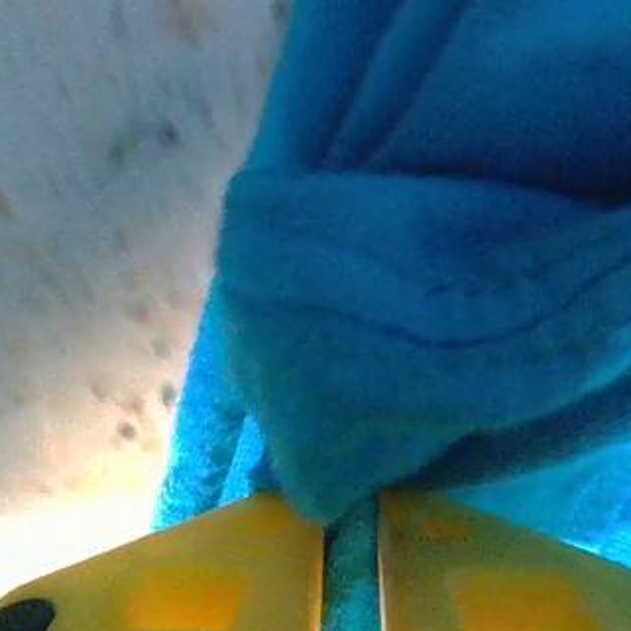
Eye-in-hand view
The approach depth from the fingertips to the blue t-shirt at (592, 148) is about 0.5 inches.
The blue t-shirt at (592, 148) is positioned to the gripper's right.
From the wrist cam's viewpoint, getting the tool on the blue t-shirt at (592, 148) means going up.
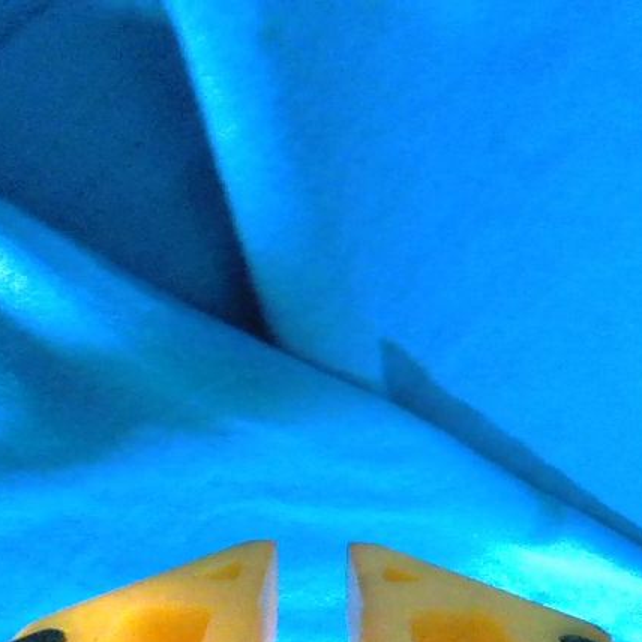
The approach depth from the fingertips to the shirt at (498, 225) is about 2.0 inches.
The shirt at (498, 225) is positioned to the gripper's right.
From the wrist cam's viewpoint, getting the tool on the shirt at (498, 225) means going up.
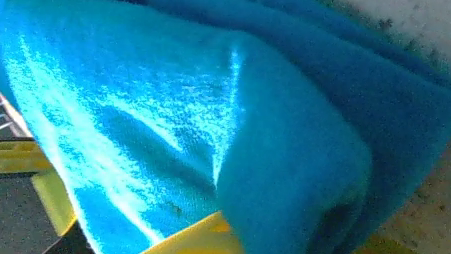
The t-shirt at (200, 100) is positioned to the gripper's left.
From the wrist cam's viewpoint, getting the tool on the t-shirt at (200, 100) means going up.
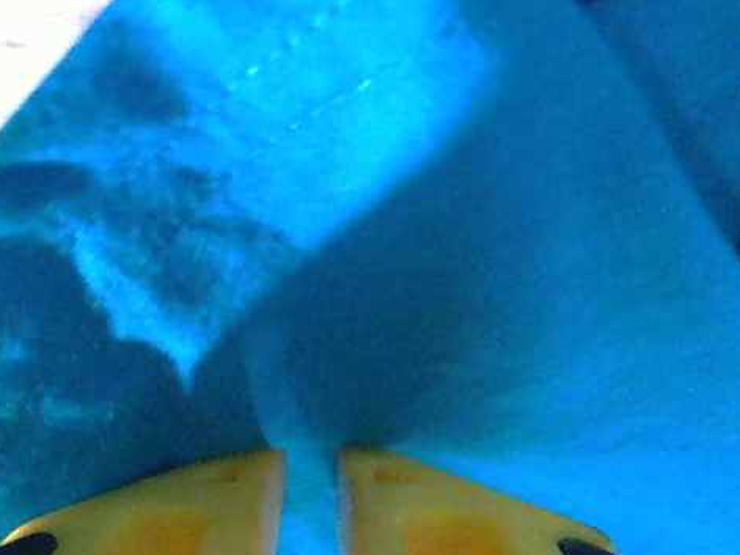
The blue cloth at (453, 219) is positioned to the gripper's right.
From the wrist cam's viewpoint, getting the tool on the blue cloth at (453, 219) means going up.
